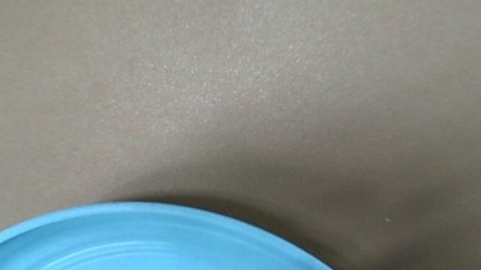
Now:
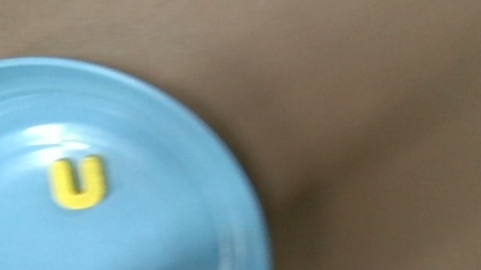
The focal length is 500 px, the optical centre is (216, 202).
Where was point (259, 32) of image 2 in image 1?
[475, 193]
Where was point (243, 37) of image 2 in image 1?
[452, 197]
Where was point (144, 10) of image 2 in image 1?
[319, 146]
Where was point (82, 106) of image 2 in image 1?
[219, 263]
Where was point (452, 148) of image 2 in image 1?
out of view
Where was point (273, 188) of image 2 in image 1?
out of view
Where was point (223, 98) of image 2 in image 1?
out of view
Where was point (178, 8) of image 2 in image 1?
[366, 148]
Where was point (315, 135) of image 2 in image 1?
out of view
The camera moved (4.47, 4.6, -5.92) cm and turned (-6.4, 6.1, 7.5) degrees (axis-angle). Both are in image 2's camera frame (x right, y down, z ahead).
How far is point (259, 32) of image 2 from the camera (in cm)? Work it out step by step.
In image 1: (475, 193)
Lens distortion: small
Corrected for the turn = (475, 193) rotated by (6.4, -6.1, -7.5) degrees = (407, 109)
Shift in x = 407 - 259 = 148 px
Pixels from centre = 407 - 216 = 191 px
Depth = (focal length * move right - pixels from centre * move ahead) / shift = (500 * 4.47 - 191 * (-5.92)) / 148 = (2235 - (-1130.72)) / 148 = 3365.72 / 148 = 22.7 cm
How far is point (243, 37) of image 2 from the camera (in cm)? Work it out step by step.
In image 1: (452, 197)
Lens distortion: small
Corrected for the turn = (452, 197) rotated by (6.4, -6.1, -7.5) degrees = (386, 116)
Shift in x = 386 - 243 = 143 px
Pixels from centre = 386 - 216 = 170 px
Depth = (focal length * move right - pixels from centre * move ahead) / shift = (500 * 4.47 - 170 * (-5.92)) / 143 = (2235 - (-1006.4)) / 143 = 3241.4 / 143 = 22.7 cm
